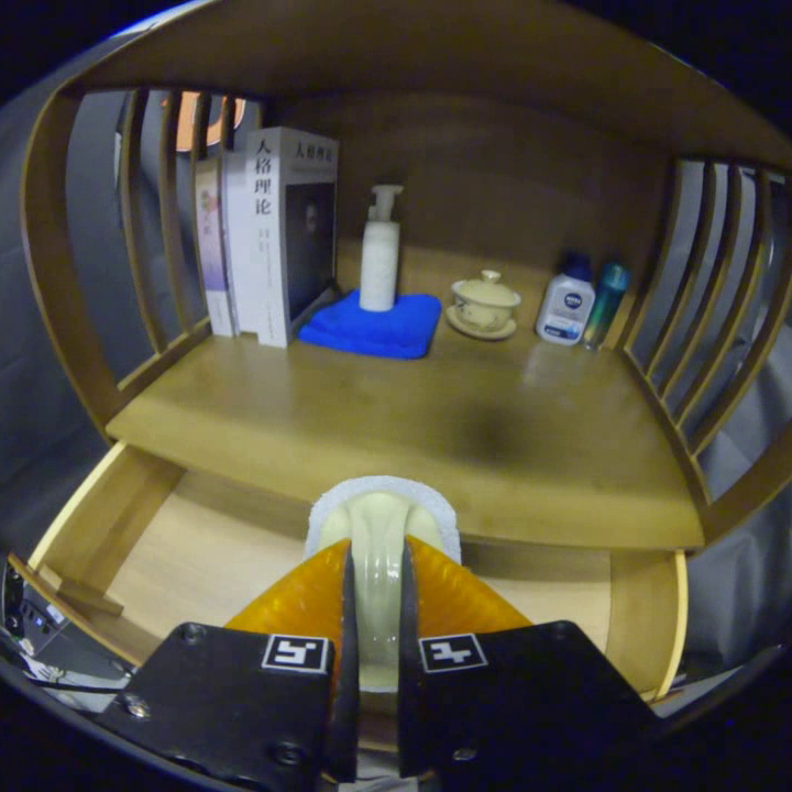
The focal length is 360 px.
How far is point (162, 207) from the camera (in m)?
0.229
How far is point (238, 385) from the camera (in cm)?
30.5
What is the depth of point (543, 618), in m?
0.235
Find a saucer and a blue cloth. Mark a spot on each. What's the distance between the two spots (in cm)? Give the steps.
Saucer: at (502, 333), depth ~ 39.4 cm
Blue cloth: at (389, 333), depth ~ 36.1 cm
Difference across the image ~ 13.3 cm
Depth difference = 39.4 - 36.1 = 3.3 cm
Total distance = sqrt(difference across the image**2 + depth difference**2) = sqrt(13.3**2 + 3.3**2) = 13.7 cm
